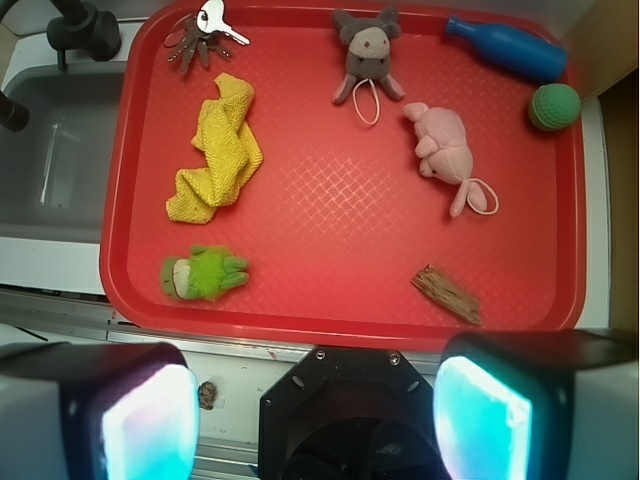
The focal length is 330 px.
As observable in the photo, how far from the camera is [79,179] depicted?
0.321 meters

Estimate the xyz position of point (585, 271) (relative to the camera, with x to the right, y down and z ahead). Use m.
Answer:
(0.237, 0.022, 0.259)

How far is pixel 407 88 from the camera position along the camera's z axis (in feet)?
0.982

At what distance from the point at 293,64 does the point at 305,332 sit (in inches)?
9.70

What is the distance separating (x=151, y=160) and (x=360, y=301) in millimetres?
233

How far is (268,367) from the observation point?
289 millimetres

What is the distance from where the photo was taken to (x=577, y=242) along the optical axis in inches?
10.29

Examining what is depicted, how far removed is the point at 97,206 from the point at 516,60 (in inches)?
16.45

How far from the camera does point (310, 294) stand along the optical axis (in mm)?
287

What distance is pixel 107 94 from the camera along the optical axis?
0.326 meters

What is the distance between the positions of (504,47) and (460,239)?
0.177 m

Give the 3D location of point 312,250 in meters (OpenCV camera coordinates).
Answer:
(0.007, 0.005, 0.291)

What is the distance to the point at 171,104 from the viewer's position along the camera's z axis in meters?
0.312

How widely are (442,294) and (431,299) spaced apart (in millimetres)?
12

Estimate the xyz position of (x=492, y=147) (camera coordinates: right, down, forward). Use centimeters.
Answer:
(17.0, -8.8, 29.0)

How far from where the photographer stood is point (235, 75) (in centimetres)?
31.1

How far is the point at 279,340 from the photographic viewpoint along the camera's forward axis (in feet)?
0.898

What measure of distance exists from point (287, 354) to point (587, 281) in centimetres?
27.2
